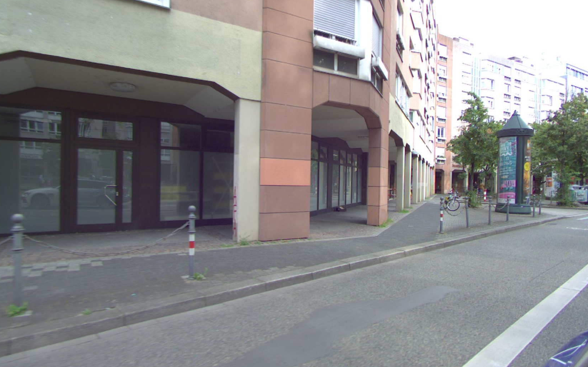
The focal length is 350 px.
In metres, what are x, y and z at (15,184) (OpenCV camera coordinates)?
(-6.39, 0.03, 7.83)

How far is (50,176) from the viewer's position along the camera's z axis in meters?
8.20

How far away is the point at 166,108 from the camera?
9.55 m

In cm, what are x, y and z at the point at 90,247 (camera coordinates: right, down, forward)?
(-401, 122, 682)

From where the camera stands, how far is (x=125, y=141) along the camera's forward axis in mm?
9023

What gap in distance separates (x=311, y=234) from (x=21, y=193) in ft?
22.7

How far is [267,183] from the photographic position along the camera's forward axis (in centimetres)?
807

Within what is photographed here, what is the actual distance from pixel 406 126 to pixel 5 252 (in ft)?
53.7

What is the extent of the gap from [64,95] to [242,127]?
4.47m

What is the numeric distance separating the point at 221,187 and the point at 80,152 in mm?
3783

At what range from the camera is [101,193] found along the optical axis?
8.80m

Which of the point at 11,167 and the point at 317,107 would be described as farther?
the point at 317,107

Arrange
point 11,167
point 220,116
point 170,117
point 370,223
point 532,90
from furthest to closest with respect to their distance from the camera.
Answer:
1. point 532,90
2. point 370,223
3. point 220,116
4. point 170,117
5. point 11,167

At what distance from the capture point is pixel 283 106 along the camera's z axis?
8258 millimetres

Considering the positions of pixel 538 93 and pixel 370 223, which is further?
pixel 538 93

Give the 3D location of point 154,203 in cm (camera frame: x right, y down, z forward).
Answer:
(-380, 53, 944)

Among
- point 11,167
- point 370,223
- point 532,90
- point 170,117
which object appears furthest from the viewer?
point 532,90

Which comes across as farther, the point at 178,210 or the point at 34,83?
the point at 178,210

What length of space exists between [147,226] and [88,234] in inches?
59.2

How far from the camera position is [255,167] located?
805 cm

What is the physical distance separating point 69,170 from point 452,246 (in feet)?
31.4

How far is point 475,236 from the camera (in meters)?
10.7

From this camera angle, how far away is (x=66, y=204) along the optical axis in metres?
8.32
